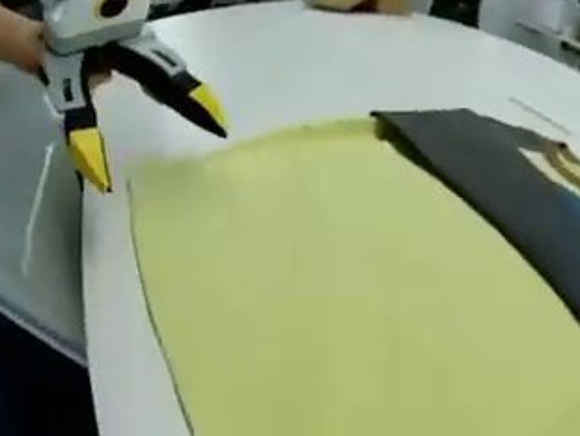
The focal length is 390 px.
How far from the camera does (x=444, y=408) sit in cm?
15.1

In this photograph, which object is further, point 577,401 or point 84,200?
point 84,200

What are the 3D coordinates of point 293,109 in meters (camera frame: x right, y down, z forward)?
(0.003, -0.125, 0.438)

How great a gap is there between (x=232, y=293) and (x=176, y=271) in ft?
0.140

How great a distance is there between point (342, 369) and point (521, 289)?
0.124 meters

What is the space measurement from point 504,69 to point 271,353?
0.774 metres

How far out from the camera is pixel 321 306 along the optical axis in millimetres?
204

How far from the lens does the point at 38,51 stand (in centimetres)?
26.0

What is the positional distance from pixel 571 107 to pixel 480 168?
42.5 centimetres

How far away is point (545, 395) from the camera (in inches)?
5.87

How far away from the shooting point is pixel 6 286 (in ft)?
0.574

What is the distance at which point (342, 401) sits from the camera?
0.158m

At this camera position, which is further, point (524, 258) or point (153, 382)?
point (524, 258)

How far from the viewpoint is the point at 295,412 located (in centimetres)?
15.4

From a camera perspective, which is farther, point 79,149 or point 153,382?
point 79,149

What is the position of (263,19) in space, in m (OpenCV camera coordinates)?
(-0.084, -0.634, 1.132)

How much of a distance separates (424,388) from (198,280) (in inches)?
5.42

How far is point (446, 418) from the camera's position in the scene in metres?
0.147

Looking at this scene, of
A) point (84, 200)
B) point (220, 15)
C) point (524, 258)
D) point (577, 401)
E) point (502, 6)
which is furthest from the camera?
point (502, 6)

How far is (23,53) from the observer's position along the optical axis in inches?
10.38

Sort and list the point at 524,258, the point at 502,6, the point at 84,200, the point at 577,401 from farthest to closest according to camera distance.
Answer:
the point at 502,6, the point at 84,200, the point at 524,258, the point at 577,401

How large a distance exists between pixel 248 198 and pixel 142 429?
0.588ft

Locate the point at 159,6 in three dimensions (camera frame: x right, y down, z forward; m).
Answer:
(-1.580, -2.739, 4.255)
